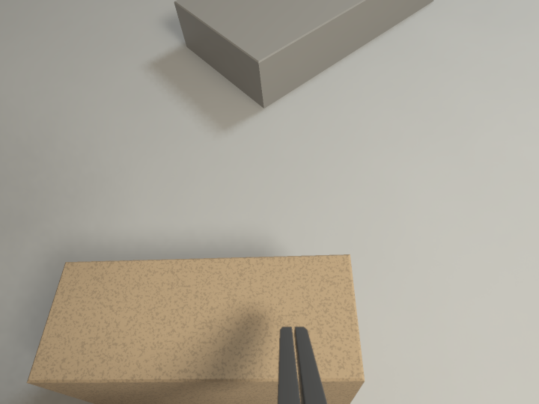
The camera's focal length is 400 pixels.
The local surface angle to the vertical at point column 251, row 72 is 0°.
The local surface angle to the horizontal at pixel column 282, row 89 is 90°.
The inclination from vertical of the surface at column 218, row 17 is 90°.
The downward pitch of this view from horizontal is 56°.
